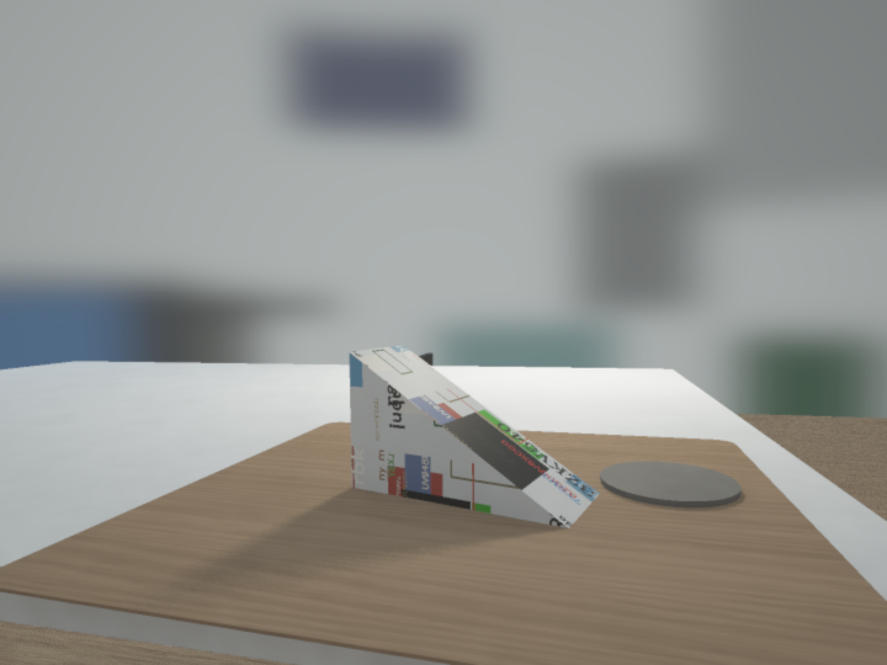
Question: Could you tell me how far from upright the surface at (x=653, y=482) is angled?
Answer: 90°

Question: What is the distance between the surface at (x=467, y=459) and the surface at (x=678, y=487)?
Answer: 0.144 m

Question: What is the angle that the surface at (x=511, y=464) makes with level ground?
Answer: 31°

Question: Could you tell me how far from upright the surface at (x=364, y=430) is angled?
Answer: 0°

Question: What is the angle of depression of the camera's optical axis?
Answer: 3°

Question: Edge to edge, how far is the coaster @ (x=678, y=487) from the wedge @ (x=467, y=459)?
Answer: 0.009 m

